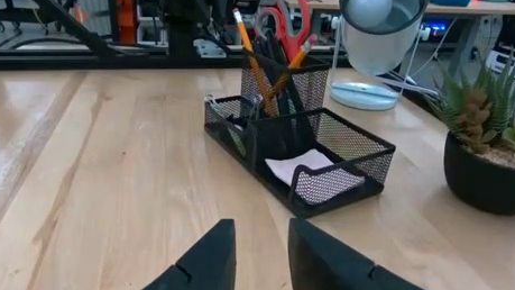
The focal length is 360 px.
Prompt: wrist camera vertical offset from the gripper axis to the red-handled scissors
Use metres.
Response: up 0.053 metres

Prompt: Given the gripper's current pointing direction, how far ahead of the fingertips is the red-handled scissors? Use metres.
Response: 0.351 metres

Prompt: Estimate the left/right move needed to align the gripper with the red-handled scissors. Use metres.
Response: right 0.066 metres

